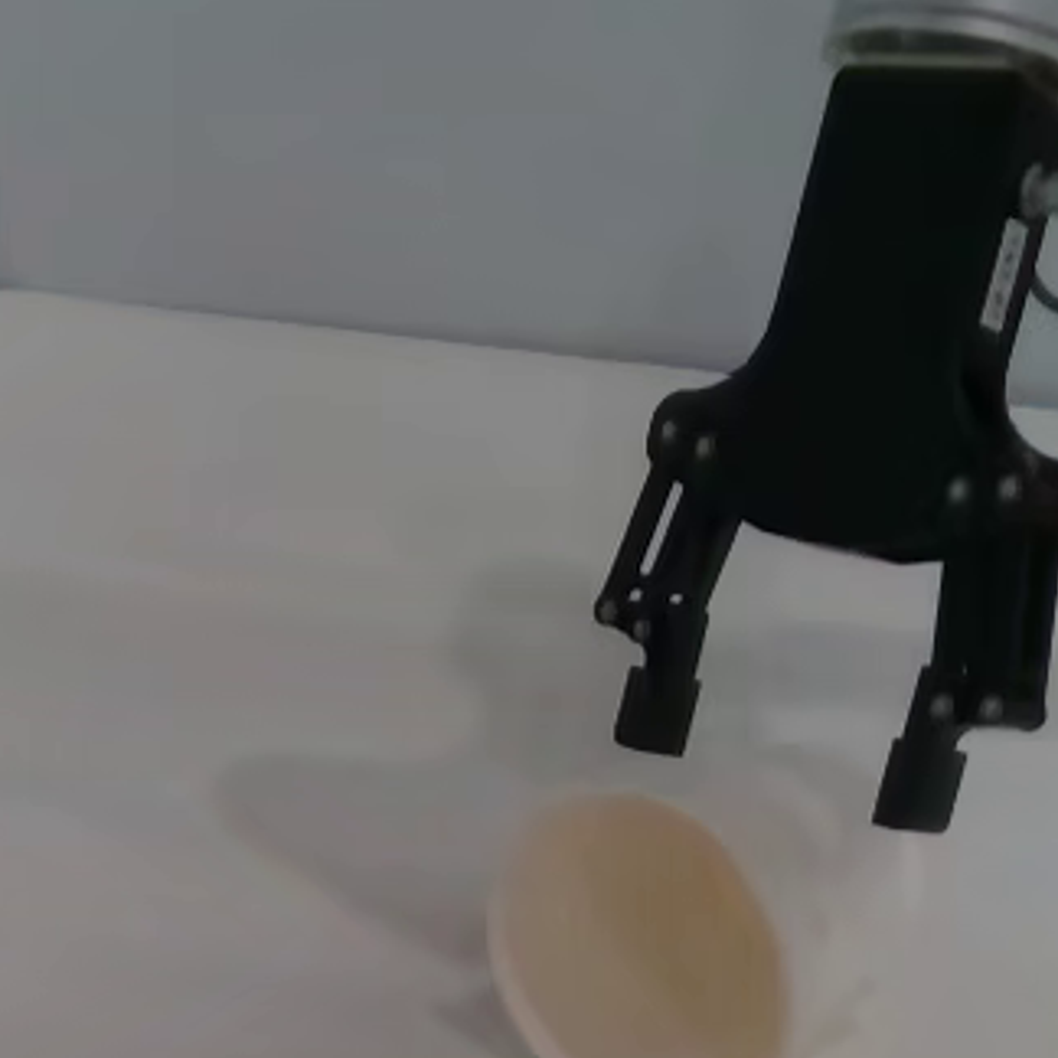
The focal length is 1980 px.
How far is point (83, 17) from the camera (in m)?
0.853
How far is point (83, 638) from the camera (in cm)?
60.1
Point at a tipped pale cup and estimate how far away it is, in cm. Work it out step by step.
Location: (651, 958)
Opposite edges: (525, 828), (836, 1027)
Span in the image = √((836 - 525)² + (1027 - 828)²) = 369 px
True span ≈ 8.5 cm
Depth = focal length × true span / span in the image = 1980 × 8.5 / 369 = 45.6 cm
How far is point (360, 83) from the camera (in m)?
0.840
